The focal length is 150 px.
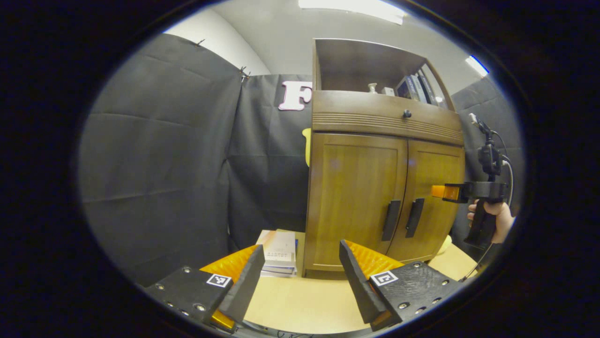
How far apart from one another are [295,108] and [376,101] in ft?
2.46

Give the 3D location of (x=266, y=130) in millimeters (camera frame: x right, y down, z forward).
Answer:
(-240, -349, 1069)

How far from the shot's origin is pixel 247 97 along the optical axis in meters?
1.08

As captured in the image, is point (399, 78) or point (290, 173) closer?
point (399, 78)

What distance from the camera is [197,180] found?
2.479 ft

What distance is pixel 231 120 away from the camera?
1.00m

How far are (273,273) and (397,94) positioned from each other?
1149mm

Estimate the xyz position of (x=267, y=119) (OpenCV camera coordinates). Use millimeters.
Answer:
(-235, -451, 1072)

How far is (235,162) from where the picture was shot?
1.06 metres

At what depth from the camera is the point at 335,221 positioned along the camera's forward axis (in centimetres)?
46.1

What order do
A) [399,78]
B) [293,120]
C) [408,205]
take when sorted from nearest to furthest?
1. [408,205]
2. [399,78]
3. [293,120]

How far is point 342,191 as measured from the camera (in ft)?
1.49

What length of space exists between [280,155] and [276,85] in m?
0.71

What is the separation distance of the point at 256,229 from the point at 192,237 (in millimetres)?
529

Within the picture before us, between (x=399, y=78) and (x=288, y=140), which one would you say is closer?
(x=399, y=78)

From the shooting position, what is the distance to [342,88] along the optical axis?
78.0 cm

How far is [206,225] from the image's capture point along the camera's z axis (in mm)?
775
